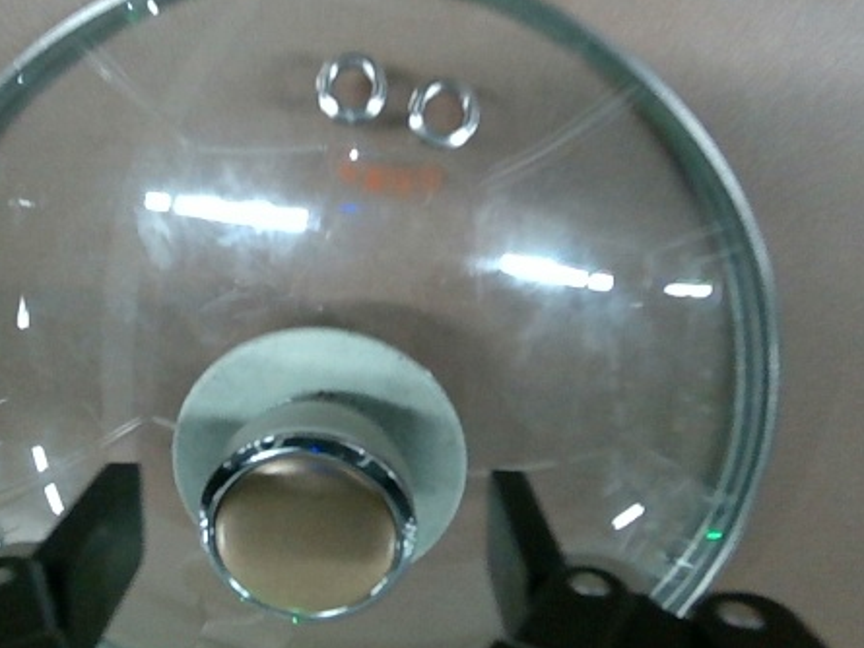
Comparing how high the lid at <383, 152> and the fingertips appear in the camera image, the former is higher.
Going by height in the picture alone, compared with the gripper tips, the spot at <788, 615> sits lower.
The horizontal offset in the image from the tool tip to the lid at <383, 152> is 1.6 centimeters to the right.
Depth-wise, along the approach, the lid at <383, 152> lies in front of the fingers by 3.5 centimeters.
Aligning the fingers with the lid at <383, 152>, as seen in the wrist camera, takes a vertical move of 8.2 centimeters up.
